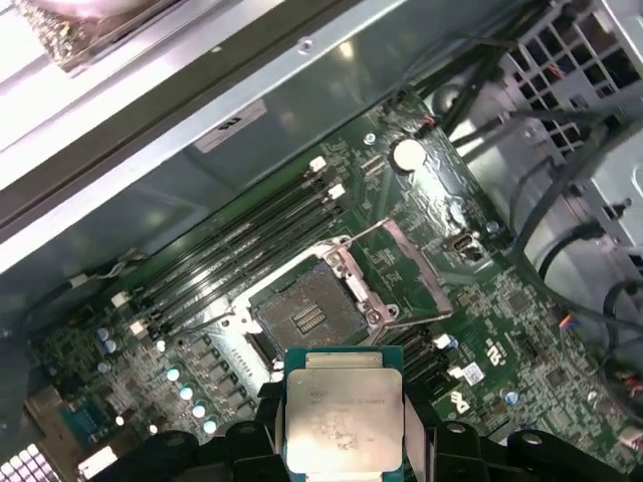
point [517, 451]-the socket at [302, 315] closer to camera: point [517, 451]
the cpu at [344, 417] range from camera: 14.1 cm
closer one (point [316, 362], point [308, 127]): point [316, 362]
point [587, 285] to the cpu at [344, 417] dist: 23.5 cm
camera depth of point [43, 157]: 27.8 cm
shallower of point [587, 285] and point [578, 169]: point [578, 169]
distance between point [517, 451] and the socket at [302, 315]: 17.3 cm
